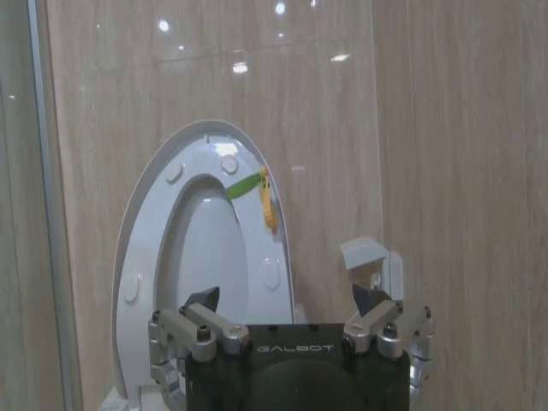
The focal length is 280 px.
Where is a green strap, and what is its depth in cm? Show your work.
Location: (244, 186)
Edges: (227, 196), (260, 177)
Apparent size = sqrt((260 - 227)**2 + (196 - 177)**2) = 38 px
Physical size ~ 8.1 cm
Depth = focal length * physical size / apparent size = 280 * 8.1 / 38 = 59.7 cm
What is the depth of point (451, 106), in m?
0.48
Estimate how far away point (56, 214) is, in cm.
93.8
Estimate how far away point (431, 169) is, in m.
0.55
